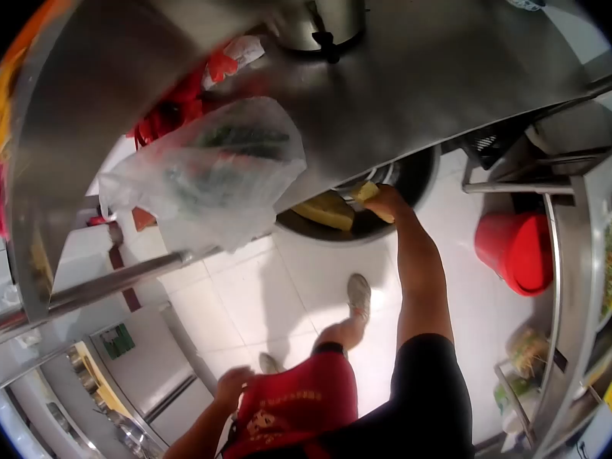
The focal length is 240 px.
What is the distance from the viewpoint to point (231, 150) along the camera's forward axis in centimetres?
34.5

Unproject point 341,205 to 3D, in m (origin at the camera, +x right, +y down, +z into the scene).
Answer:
(0.124, -0.086, 0.818)

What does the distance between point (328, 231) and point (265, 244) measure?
44.6cm

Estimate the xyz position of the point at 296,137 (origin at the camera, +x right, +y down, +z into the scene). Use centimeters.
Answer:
(-1.7, -16.3, 39.5)

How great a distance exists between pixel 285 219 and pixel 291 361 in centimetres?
88.8

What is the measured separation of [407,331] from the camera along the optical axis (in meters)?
0.283

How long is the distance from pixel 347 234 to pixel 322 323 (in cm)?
61.4

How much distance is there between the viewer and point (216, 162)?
1.104ft

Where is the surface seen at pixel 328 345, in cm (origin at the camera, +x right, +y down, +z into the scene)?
(6.5, 33.0, 61.0)

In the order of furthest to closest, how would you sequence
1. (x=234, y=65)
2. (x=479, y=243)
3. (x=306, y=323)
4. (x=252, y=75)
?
(x=306, y=323) → (x=479, y=243) → (x=252, y=75) → (x=234, y=65)

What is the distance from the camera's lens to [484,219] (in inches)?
32.75

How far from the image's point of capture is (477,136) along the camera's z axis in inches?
27.22

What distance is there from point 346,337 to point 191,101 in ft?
2.564

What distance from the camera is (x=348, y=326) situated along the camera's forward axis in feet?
2.343

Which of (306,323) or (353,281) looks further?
(306,323)

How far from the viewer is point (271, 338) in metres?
1.259

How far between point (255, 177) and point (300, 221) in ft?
1.695

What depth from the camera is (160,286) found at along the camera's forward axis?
4.761 ft

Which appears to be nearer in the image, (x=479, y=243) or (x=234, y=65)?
(x=234, y=65)

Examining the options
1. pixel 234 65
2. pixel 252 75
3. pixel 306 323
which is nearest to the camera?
pixel 234 65

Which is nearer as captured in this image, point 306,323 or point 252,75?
point 252,75

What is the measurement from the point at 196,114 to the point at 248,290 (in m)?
0.997

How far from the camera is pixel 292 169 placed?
1.196ft
